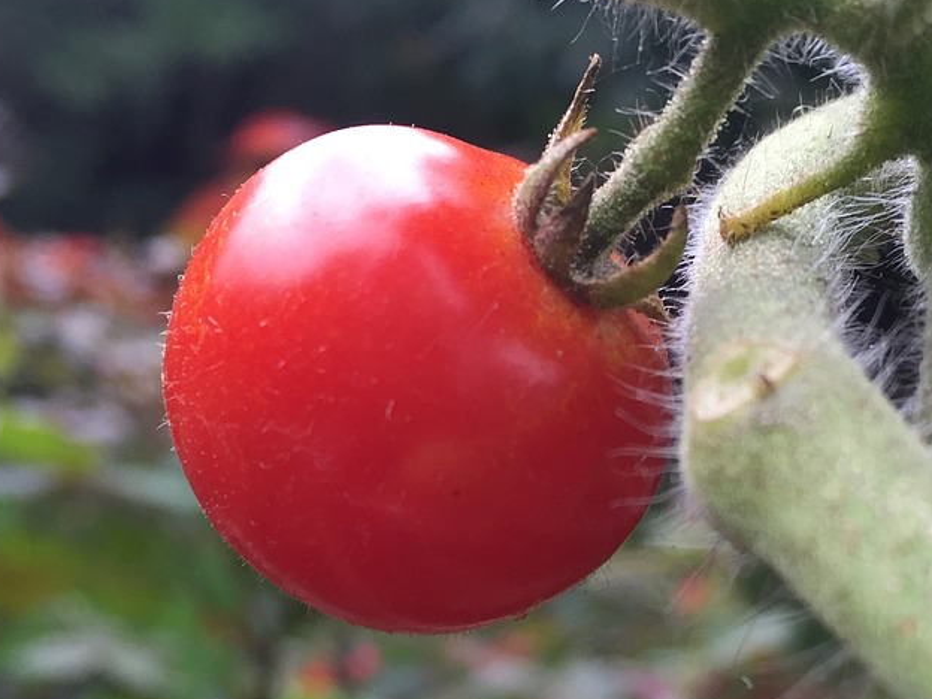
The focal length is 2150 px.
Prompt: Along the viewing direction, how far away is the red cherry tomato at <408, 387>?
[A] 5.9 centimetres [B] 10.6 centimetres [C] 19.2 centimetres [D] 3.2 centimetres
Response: B

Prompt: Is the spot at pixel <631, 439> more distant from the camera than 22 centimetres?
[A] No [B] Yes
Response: A

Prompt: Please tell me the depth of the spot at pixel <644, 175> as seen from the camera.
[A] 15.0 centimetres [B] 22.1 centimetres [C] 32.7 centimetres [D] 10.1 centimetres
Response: D

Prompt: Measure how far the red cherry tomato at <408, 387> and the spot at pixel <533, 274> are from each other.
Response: 0.9 centimetres

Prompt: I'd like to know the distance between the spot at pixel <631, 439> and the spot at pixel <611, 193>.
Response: 1.3 centimetres

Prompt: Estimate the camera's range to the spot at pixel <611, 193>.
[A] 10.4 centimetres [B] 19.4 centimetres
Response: A

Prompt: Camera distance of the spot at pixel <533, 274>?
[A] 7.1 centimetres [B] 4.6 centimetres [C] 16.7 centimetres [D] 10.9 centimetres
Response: D

